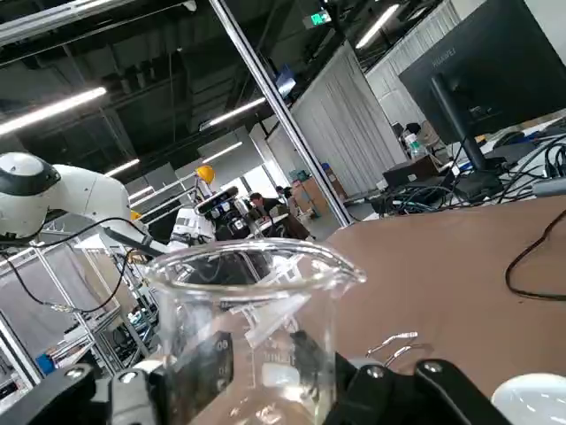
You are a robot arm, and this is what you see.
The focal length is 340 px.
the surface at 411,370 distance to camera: 38.8 centimetres
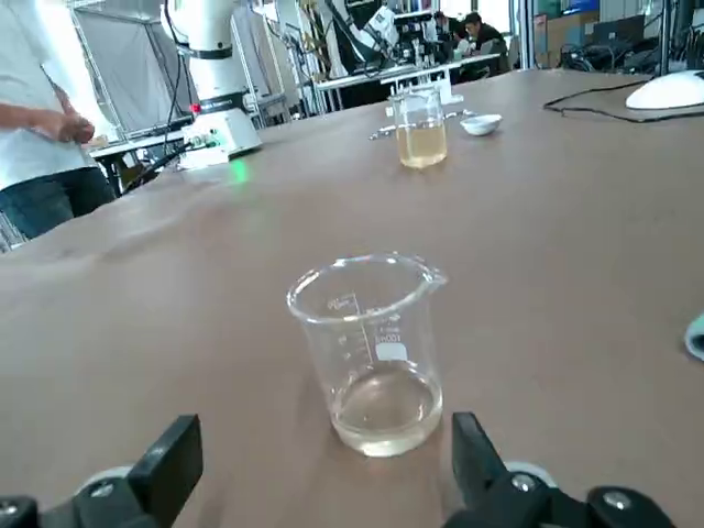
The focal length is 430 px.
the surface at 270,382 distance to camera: 24.2 centimetres
